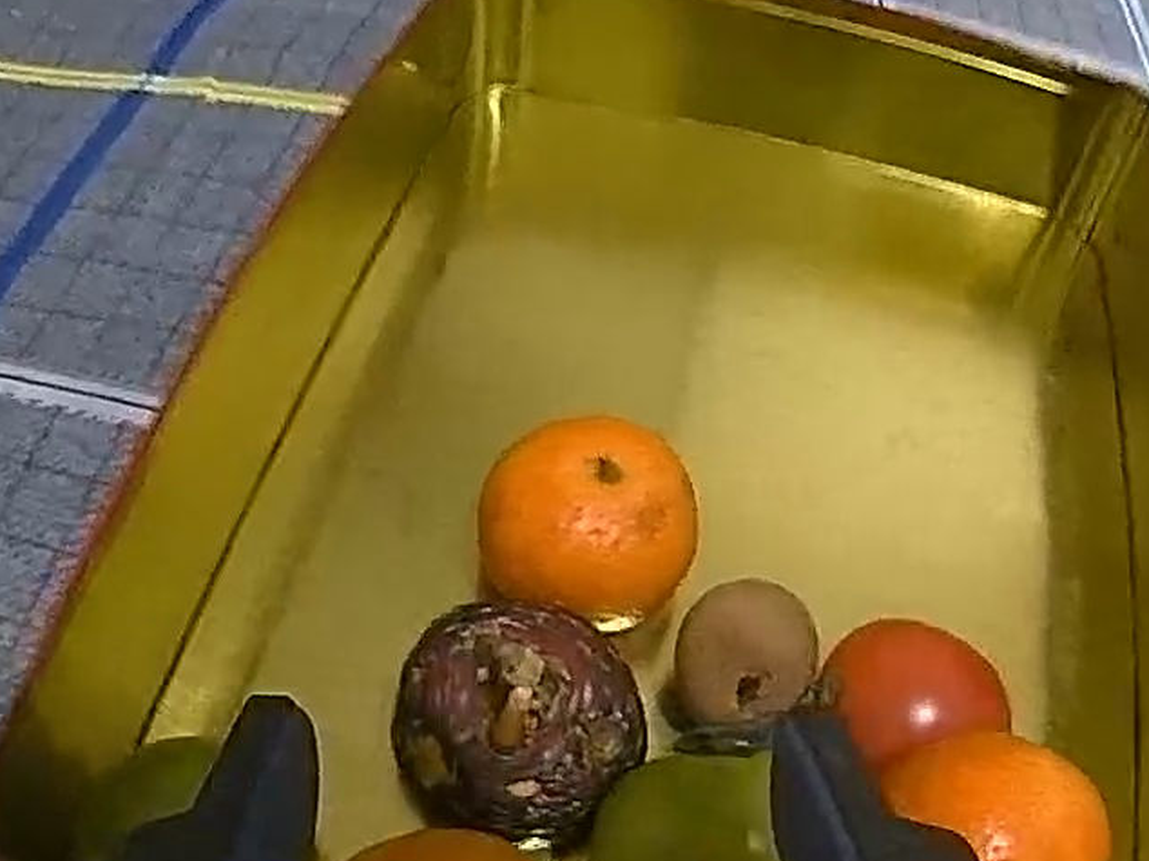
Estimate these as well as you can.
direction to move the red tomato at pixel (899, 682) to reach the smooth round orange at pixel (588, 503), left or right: left
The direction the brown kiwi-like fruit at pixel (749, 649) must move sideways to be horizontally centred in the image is left.
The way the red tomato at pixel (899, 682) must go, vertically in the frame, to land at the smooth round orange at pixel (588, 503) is up.
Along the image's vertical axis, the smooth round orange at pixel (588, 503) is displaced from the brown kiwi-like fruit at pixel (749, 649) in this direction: up.
